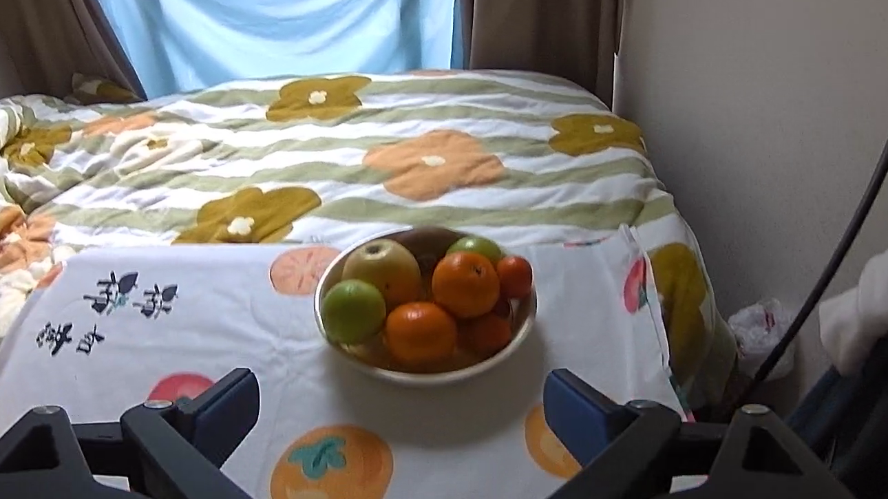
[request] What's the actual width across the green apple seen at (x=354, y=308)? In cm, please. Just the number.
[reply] 5.3
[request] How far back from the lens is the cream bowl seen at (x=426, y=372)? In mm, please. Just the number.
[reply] 410
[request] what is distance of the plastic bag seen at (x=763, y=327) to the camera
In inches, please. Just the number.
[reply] 29.5
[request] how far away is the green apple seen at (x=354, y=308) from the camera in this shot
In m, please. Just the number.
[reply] 0.405
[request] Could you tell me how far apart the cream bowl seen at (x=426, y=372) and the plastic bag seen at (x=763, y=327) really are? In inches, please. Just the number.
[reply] 28.5
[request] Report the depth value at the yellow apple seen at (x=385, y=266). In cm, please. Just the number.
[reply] 44.8
